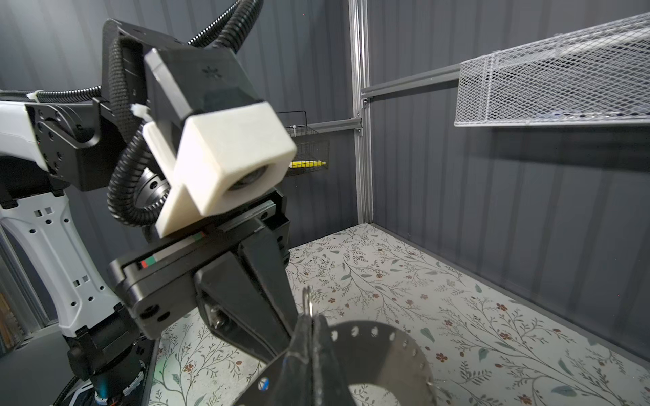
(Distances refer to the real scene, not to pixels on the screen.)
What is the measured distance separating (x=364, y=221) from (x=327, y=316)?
0.52 meters

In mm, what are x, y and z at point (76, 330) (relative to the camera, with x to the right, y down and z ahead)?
(-347, 183, 333)

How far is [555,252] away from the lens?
1.474 ft

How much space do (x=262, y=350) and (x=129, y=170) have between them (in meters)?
0.11

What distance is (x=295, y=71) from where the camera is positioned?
73.1cm

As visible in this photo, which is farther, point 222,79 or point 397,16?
point 397,16

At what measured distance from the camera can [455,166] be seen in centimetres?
59.4

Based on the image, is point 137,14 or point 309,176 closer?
point 137,14

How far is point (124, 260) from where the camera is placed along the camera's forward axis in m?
0.11

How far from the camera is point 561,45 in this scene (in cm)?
32.2

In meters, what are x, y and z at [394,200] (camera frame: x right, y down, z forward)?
(0.294, 0.009, 0.823)

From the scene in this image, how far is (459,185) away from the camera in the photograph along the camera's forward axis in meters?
0.59

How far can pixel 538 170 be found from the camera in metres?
0.45

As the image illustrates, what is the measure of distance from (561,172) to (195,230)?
0.60 meters

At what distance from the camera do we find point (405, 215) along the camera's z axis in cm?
78.8

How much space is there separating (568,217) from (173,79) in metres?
0.62

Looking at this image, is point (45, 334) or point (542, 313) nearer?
point (542, 313)

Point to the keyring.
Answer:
(310, 303)
